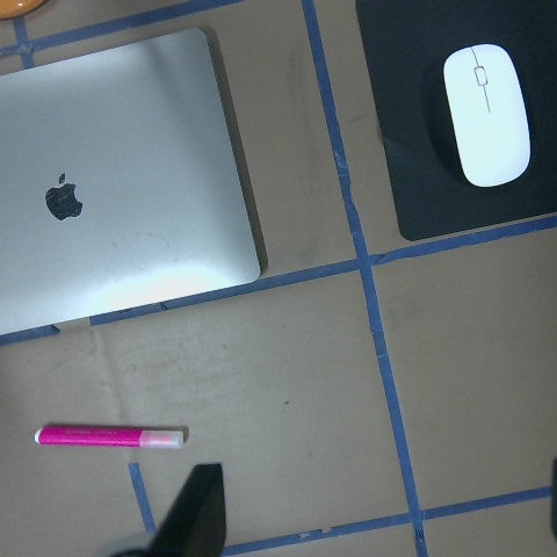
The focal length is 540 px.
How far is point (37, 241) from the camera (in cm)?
46.3
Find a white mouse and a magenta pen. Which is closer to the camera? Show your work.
White mouse: at (483, 87), depth ~ 42.5 cm
Magenta pen: at (52, 434), depth ~ 49.0 cm
Depths: 42.5 < 49.0
Answer: white mouse
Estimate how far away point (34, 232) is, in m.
0.46
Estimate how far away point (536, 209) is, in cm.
46.0
